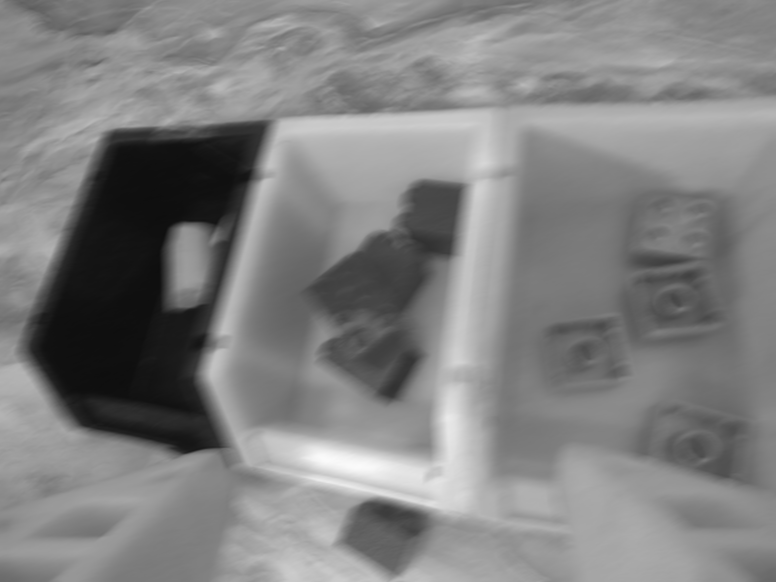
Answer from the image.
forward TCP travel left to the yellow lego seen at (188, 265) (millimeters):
209
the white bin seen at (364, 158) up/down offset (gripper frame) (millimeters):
28 up
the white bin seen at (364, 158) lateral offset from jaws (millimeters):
14 left
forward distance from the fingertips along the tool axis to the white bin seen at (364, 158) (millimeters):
195
